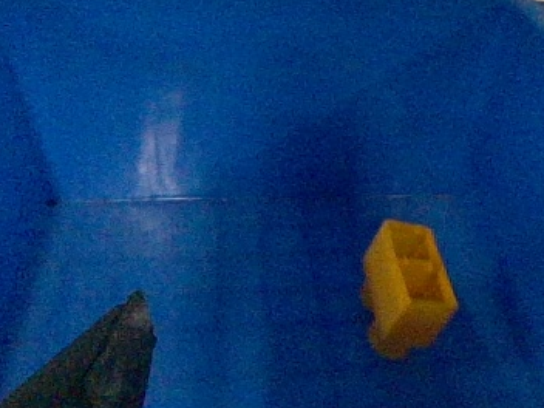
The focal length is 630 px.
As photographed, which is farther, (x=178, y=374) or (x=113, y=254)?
(x=113, y=254)

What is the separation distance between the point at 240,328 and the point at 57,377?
311 mm

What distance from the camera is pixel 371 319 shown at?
1.274ft

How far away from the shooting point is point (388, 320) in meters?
0.347

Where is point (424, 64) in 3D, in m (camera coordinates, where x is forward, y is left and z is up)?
(0.416, -0.105, 0.097)

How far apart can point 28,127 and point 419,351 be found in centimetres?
29.1

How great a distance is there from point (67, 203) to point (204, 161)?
0.105 metres

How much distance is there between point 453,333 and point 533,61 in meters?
0.175

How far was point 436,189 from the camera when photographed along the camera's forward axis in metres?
0.472

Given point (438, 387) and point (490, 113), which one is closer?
point (438, 387)

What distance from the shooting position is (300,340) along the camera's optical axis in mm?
378

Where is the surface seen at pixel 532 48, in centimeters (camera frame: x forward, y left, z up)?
(35.9, -15.8, 9.5)

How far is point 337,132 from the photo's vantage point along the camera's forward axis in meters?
0.446

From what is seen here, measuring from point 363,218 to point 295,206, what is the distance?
0.052 m

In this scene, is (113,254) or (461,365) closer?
(461,365)

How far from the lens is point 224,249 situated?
436 millimetres

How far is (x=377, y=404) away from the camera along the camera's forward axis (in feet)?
1.128

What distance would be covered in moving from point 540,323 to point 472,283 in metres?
0.066

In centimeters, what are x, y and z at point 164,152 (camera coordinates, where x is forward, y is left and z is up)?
(45.2, 7.5, 3.7)

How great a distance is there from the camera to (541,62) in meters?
0.348

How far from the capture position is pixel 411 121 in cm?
44.1
